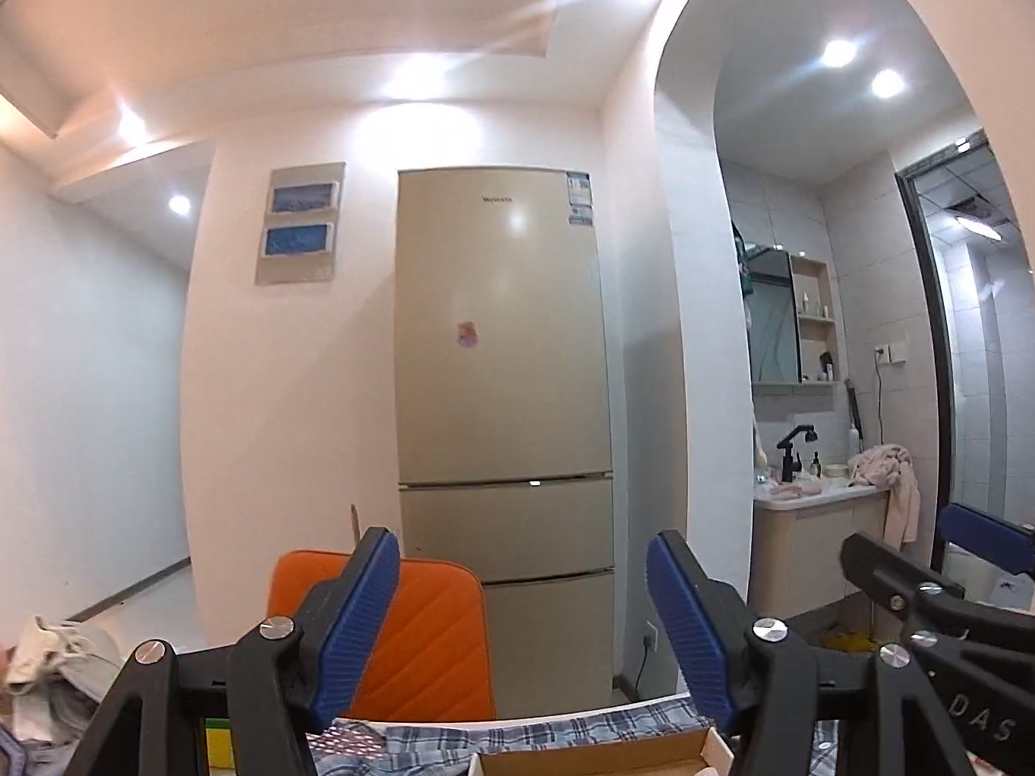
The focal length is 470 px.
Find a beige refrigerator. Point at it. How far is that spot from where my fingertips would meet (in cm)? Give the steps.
Where the fingertips would meet: at (518, 535), depth ≈ 13.1 cm
Beige refrigerator: at (506, 474), depth ≈ 108.8 cm
Forward = object depth − fingertip depth = 108.8 − 13.1 = 95.7 cm
Right of the fingertips ≈ -3.0 cm
Down from the fingertips ≈ 10.7 cm
Distance = √(forward² + right² + down²) = √(95.7² + (-3.0)² + 10.7²) = 96.3 cm
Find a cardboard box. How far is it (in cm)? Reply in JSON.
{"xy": [632, 772], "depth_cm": 35.4}
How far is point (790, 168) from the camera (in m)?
1.79
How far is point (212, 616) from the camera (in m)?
1.40
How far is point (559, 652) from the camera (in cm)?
108.1
